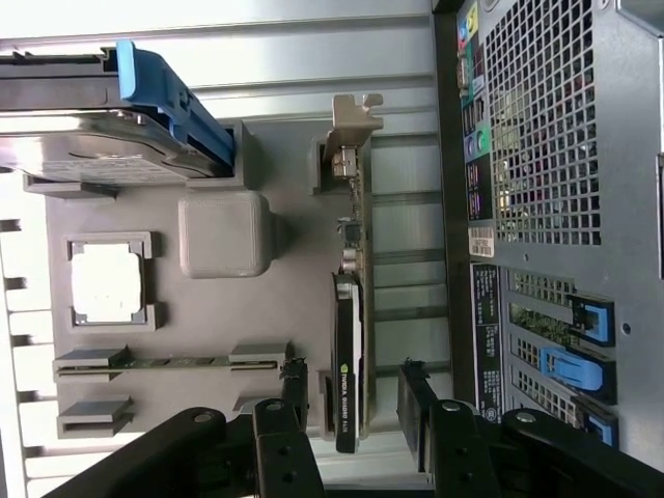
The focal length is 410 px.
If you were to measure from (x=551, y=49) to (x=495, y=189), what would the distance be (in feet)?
0.253

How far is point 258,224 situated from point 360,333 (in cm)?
9.2

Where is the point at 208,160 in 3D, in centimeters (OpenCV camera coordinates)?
(-6.0, -4.6, 20.0)

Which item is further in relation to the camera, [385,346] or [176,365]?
[385,346]

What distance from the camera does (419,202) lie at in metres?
0.281

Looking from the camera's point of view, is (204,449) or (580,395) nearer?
(204,449)

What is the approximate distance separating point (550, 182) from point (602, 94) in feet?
0.136

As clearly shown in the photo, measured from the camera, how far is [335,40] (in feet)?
0.898

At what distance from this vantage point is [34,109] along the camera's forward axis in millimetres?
123

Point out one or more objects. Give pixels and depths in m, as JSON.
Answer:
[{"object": "gpu", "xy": [349, 364], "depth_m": 0.204}, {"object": "grey plastic holder tray", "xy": [301, 269], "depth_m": 0.277}, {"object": "open black computer case", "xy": [550, 125], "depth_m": 0.165}]

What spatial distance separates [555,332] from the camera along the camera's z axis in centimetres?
20.5

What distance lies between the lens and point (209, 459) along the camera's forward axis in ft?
0.307

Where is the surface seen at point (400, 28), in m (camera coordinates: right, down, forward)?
(0.047, -0.152, 0.273)

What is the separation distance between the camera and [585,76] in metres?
0.142

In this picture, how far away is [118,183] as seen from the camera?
247mm

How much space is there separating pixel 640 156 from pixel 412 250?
0.169 metres

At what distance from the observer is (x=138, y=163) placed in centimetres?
18.0

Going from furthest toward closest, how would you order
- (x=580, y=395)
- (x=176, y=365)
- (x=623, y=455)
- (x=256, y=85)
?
(x=256, y=85) > (x=176, y=365) > (x=580, y=395) > (x=623, y=455)
